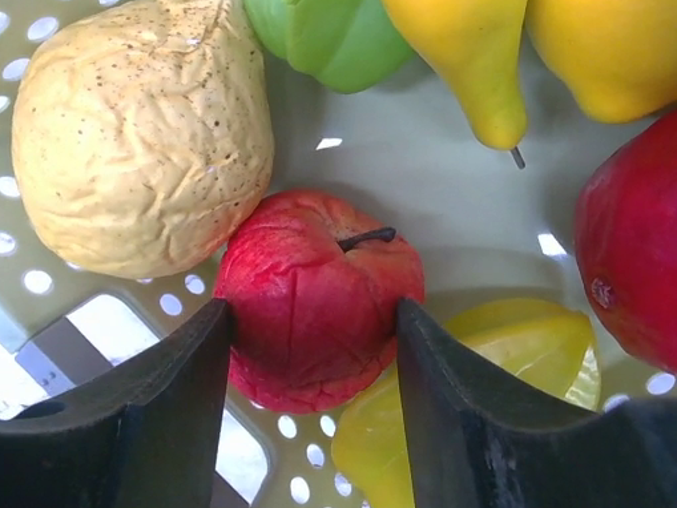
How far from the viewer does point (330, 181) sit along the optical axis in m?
0.18

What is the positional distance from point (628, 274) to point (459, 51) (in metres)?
0.06

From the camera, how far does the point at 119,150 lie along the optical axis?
121 millimetres

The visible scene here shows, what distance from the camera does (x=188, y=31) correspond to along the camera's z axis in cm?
12.8

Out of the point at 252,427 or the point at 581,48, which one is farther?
the point at 252,427

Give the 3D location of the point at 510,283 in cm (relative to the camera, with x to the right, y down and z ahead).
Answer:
(6.0, 1.0, 18.2)

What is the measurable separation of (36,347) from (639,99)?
6.31 inches

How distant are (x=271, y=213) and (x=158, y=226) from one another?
0.03 meters

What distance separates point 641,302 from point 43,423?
0.12 metres

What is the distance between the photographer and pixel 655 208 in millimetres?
109

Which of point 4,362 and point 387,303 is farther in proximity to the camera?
point 4,362

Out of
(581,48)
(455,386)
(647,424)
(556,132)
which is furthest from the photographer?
(556,132)

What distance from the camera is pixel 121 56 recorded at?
122mm

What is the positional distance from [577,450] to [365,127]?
150 millimetres

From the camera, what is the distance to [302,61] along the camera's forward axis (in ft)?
0.44

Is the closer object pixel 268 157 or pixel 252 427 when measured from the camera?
pixel 268 157

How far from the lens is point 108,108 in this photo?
12.0cm

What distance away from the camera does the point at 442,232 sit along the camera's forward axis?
0.593 ft

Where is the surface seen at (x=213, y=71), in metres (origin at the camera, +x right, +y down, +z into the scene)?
(-0.031, -0.045, 0.128)

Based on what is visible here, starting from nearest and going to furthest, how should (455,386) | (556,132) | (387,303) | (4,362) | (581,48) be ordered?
(455,386) → (581,48) → (387,303) → (556,132) → (4,362)

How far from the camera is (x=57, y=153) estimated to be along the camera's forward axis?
123 mm

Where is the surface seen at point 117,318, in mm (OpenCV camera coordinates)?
(-67, 20, 159)

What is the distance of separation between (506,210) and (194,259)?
0.329ft
